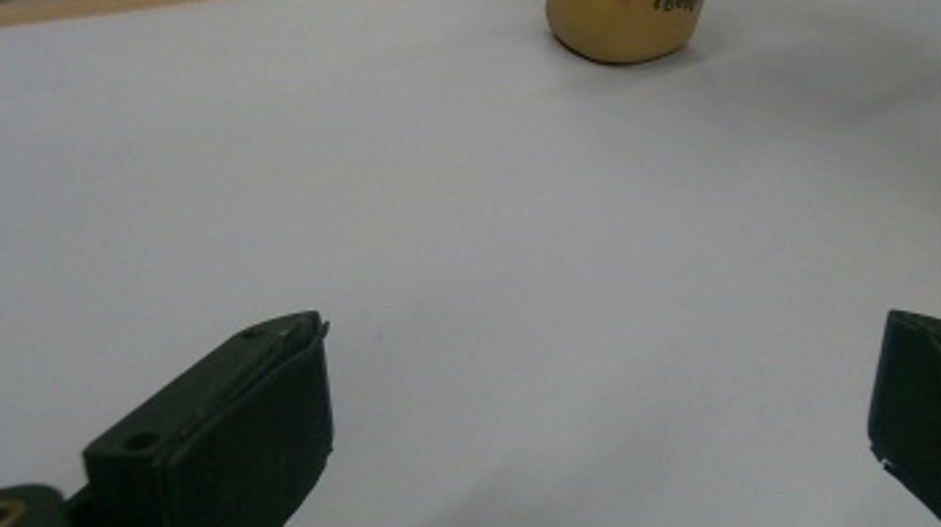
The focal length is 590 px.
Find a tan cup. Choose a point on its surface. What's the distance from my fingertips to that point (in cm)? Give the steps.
Where the fingertips would meet: pixel (588, 339), depth ~ 11.4 cm
Tan cup: pixel (623, 17), depth ~ 28.7 cm
Ahead = object depth - fingertip depth = 28.7 - 11.4 = 17.3 cm
Right of the fingertips ~ 3.2 cm
Down from the fingertips ~ -14.6 cm
Distance = sqrt(ahead**2 + right**2 + down**2) = sqrt(17.3**2 + 3.2**2 + (-14.6)**2) = 22.9 cm
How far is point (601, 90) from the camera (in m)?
0.29
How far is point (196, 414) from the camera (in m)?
0.06
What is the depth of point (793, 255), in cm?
21.3
